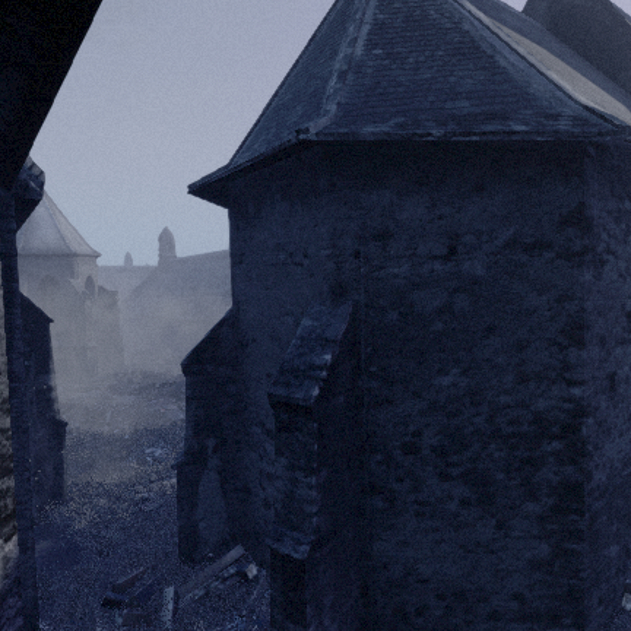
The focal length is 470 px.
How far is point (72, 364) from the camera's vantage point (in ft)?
86.3

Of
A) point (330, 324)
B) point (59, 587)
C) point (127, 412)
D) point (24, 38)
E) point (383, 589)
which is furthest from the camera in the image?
point (127, 412)

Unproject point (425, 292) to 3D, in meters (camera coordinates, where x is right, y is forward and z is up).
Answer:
(1.47, 6.38, 0.31)

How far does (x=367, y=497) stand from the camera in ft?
21.7

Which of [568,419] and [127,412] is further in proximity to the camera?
[127,412]

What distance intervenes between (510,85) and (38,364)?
1089 centimetres

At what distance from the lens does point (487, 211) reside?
628 cm

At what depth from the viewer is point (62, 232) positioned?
1039 inches

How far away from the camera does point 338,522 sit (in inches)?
244

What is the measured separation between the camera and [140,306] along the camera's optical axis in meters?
49.4

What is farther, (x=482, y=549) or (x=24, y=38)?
(x=482, y=549)

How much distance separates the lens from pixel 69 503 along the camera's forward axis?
11.0 meters

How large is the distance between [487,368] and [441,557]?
2.69 meters

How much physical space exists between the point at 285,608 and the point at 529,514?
3461 mm

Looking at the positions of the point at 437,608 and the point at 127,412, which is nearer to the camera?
the point at 437,608

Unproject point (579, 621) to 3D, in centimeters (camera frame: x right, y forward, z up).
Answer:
(355, 660, -414)

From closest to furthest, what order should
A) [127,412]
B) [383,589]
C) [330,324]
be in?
[330,324] < [383,589] < [127,412]

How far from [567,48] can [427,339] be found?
30.6 feet

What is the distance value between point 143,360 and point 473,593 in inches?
1193

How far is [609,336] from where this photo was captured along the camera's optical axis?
684 cm

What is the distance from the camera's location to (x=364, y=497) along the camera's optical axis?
260 inches

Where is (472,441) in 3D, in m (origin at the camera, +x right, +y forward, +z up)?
(2.11, 6.49, -1.71)

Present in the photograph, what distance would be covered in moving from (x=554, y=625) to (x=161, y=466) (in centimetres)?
1002
